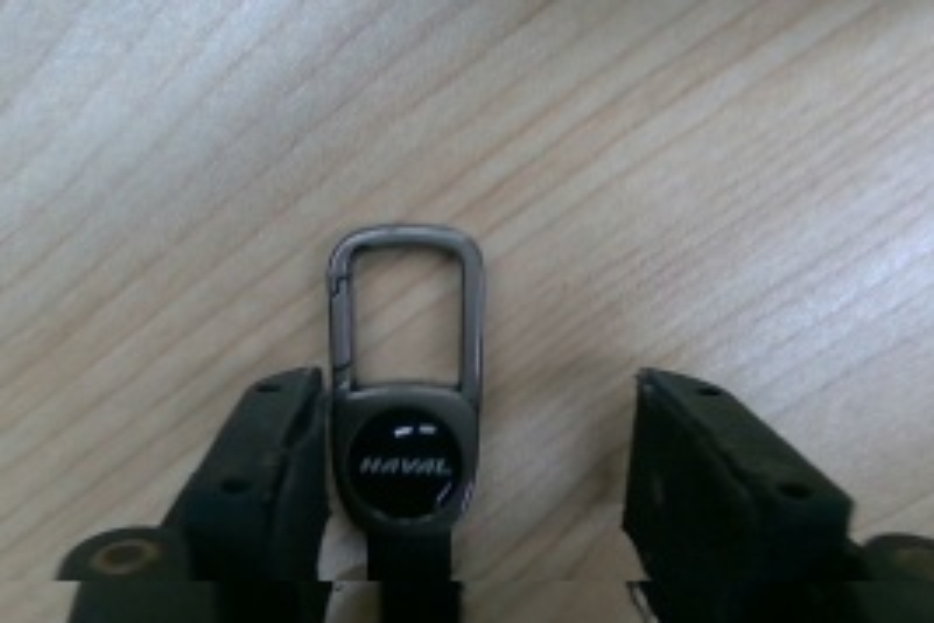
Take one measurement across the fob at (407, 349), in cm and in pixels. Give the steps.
Physical size ≈ 4.6 cm
Endpoints: (407, 225), (407, 575)
Apparent size = 575 - 225 = 350 px
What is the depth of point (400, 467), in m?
0.090
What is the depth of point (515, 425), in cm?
11.0
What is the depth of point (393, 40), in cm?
10.0
